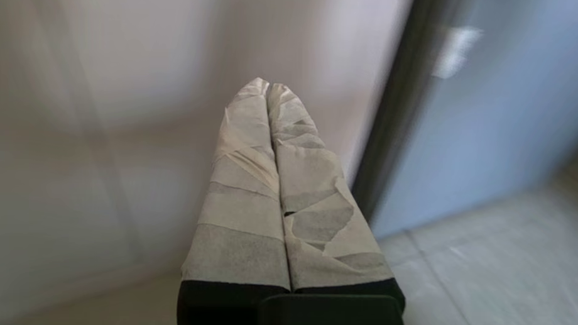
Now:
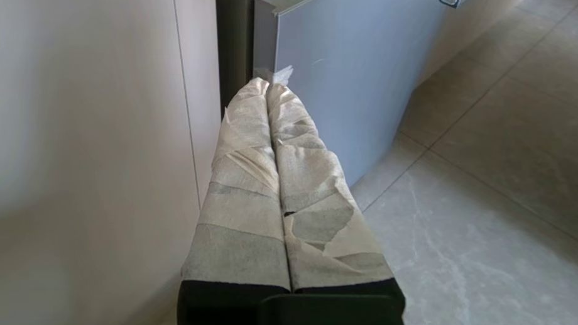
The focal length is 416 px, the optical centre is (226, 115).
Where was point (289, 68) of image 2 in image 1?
[476, 31]
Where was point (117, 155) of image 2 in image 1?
[292, 67]
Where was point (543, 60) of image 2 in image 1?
out of view
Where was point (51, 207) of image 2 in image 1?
[229, 92]
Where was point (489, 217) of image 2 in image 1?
out of view
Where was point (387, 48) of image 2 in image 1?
out of view
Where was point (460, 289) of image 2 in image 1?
out of view
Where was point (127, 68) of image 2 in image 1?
out of view
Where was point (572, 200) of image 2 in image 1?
out of view
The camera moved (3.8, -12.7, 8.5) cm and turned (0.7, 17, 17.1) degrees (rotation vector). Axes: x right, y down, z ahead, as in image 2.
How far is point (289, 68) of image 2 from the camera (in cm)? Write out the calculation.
Same point in image 1: (476, 31)
Lens distortion: small
Corrected for the turn = (476, 31) rotated by (-0.7, -17, -17.1) degrees = (301, 0)
Shift in y = 0 − 68 = -68 px
Pixels from centre = 0 − 115 = -115 px
Depth = (focal length × move down − pixels from centre × move ahead) ÷ shift = (416 × (-12.7) − (-115) × 8.5) ÷ (-68) = (-5283.2 − (-977.5)) ÷ (-68) = -4305.7 ÷ (-68) = 63.3 cm
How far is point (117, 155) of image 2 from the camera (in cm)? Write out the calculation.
Same point in image 1: (292, 67)
Lens distortion: small
Corrected for the turn = (292, 67) rotated by (-0.7, -17, -17.1) degrees = (153, 73)
Shift in y = 73 − 155 = -82 px
Pixels from centre = 73 − 115 = -42 px
Depth = (focal length × move down − pixels from centre × move ahead) ÷ shift = (416 × (-12.7) − (-42) × 8.5) ÷ (-82) = (-5283.2 − (-357)) ÷ (-82) = -4926.2 ÷ (-82) = 60.1 cm
